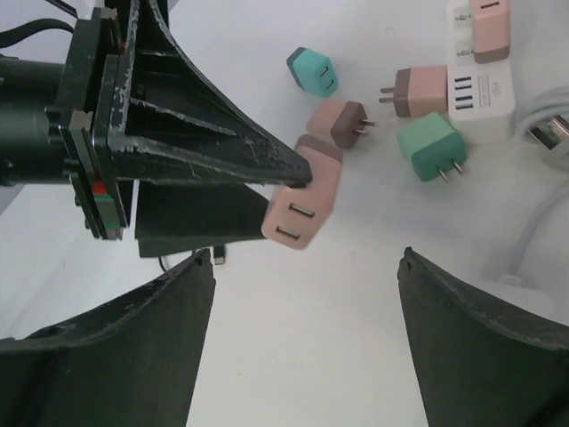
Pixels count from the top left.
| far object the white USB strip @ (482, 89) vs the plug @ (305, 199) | white USB strip |
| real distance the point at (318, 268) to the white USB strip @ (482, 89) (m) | 0.195 |
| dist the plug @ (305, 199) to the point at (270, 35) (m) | 0.423 |
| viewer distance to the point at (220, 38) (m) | 0.578 |
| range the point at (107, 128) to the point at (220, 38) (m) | 0.494 |
